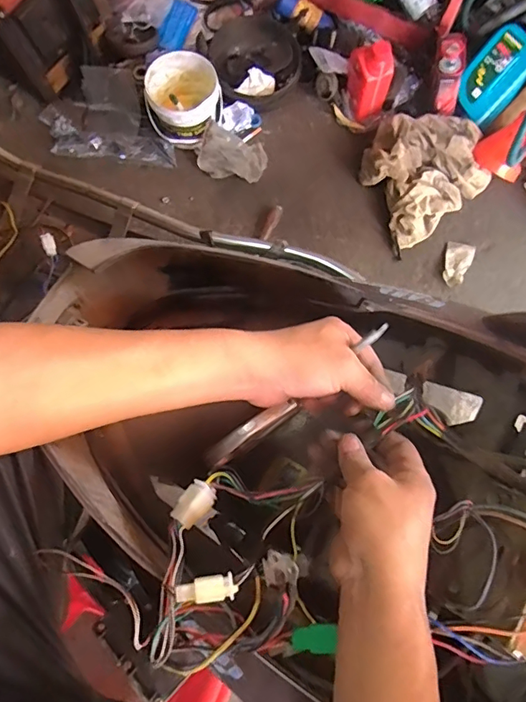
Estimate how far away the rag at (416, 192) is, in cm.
115.2
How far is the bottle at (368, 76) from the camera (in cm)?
113.1
